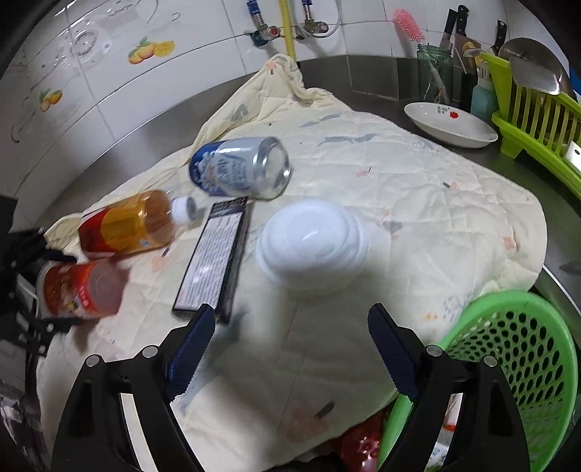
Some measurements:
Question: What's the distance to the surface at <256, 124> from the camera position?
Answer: 41.6 cm

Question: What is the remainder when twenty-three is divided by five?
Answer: The remainder is three.

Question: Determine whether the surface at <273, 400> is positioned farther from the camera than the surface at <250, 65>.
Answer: no

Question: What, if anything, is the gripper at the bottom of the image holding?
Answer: The gripper is open and is not holding anything.

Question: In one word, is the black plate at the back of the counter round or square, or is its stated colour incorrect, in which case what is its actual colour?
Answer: White

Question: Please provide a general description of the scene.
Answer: A cream quilted cloth is spread over a kitchen counter, with several cylindrical objects, a dark rectangular item and a white rounded object resting on it. Green plastic containers stand on the right, and kitchen utensils and a plate are at the back. The tiled wall behind bears small fruit decorations.

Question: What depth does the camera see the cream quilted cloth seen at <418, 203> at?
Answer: 18.7 cm

